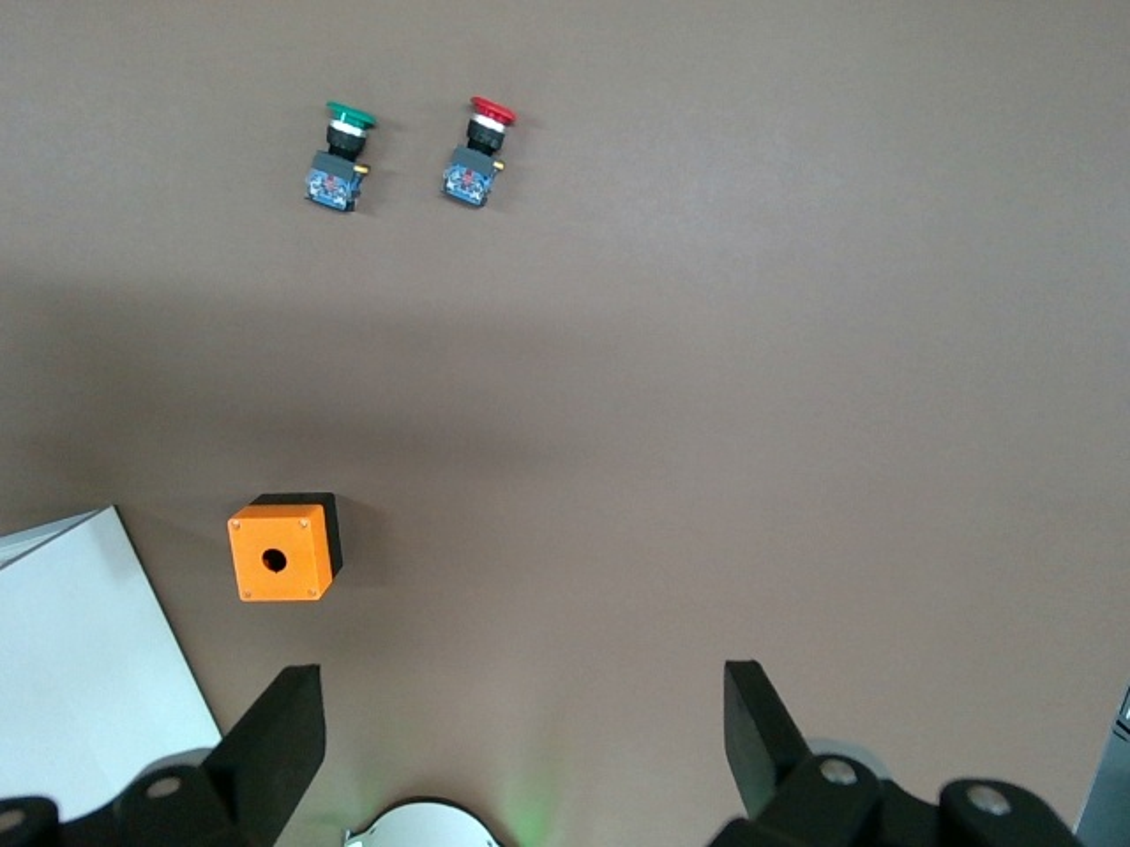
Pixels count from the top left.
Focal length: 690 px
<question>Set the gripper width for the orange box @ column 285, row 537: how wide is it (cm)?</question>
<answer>9.0 cm</answer>
